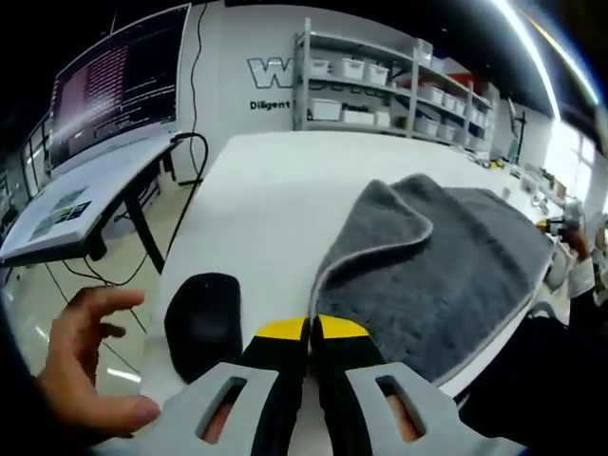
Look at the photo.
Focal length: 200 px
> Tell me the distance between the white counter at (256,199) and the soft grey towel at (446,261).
~0.298 meters
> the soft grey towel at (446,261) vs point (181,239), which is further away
point (181,239)
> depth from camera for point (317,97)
About 2.405 meters from the camera.
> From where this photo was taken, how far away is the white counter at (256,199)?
It's roughly 0.330 meters from the lens.
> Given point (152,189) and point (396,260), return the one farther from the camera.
Point (152,189) is further.
